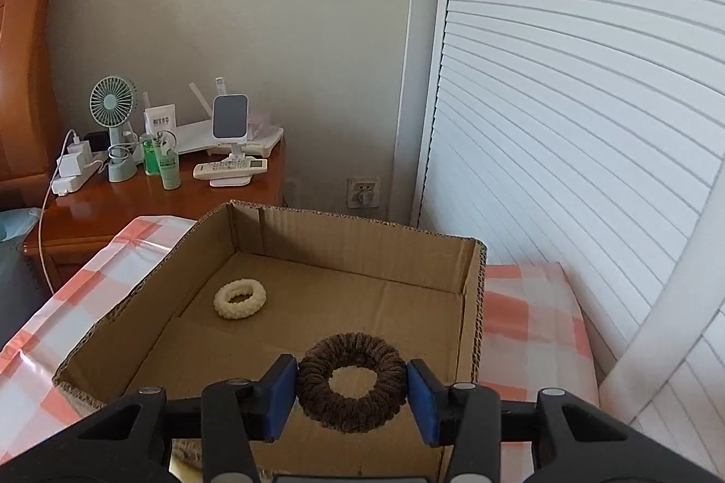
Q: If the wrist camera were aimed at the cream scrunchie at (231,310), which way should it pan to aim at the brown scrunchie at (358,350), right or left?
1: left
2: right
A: 2
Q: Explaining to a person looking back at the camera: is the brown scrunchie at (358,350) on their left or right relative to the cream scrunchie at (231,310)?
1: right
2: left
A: 2
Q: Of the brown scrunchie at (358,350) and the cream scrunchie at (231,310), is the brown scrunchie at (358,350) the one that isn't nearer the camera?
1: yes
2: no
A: 2
